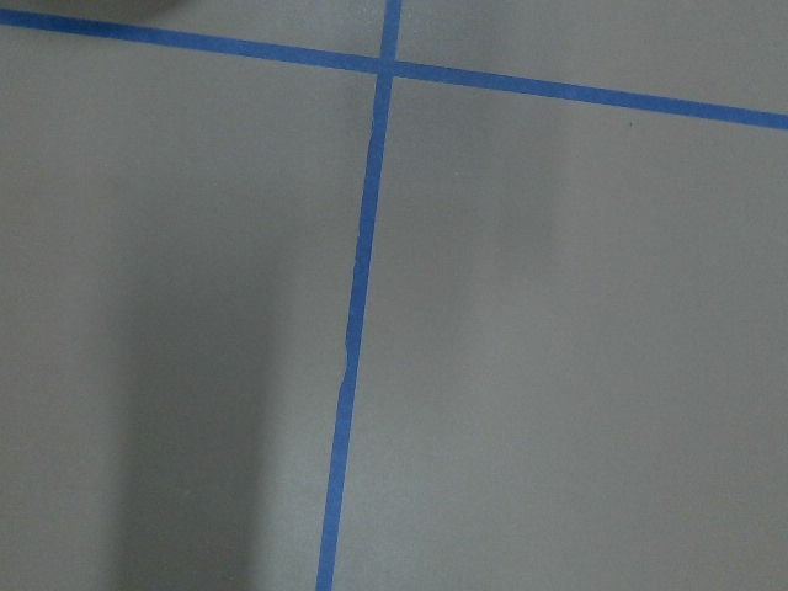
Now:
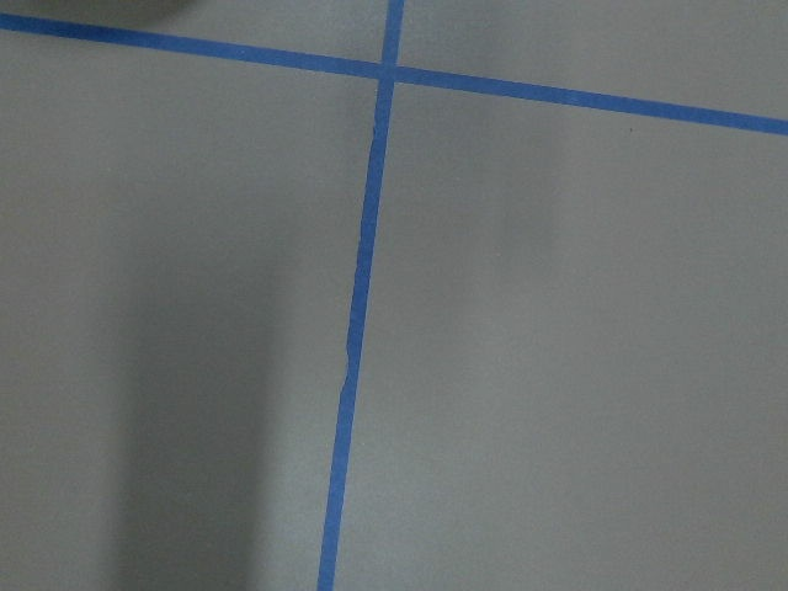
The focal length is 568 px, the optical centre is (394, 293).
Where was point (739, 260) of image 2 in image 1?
[740, 255]
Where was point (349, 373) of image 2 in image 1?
[347, 370]
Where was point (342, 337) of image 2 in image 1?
[341, 334]
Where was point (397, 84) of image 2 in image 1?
[395, 78]
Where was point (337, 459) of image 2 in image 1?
[336, 456]
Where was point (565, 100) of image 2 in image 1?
[565, 95]
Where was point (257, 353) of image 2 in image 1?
[256, 350]
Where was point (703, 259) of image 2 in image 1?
[704, 254]
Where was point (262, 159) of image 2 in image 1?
[261, 154]
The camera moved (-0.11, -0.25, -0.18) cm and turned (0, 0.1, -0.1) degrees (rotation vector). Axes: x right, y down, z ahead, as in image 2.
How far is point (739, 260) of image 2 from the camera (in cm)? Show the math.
In image 1: (740, 255)
Lens distortion: small
Corrected for the turn = (740, 255) rotated by (0, -0.1, 0.1) degrees = (739, 256)
Parallax in y = 256 - 260 = -4 px, too small to triangulate
Depth by eye: about 38.3 cm
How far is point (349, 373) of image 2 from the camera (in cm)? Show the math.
In image 1: (347, 370)
Lens distortion: small
Corrected for the turn = (347, 370) rotated by (0, -0.1, 0.1) degrees = (346, 370)
Parallax in x = 346 - 349 = -3 px, too small to triangulate
Depth by eye: about 36.7 cm
